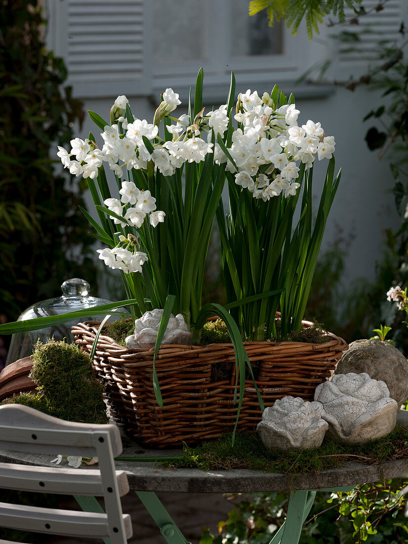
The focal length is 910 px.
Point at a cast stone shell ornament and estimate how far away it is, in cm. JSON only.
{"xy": [357, 408], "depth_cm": 123.0}
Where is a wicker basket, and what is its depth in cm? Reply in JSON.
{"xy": [200, 385], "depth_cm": 124.6}
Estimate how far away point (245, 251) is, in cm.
135.3
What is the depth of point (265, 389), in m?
1.27
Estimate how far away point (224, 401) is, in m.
1.26
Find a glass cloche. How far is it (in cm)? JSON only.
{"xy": [55, 308], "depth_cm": 163.8}
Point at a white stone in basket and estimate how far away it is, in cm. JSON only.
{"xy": [152, 331], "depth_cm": 125.2}
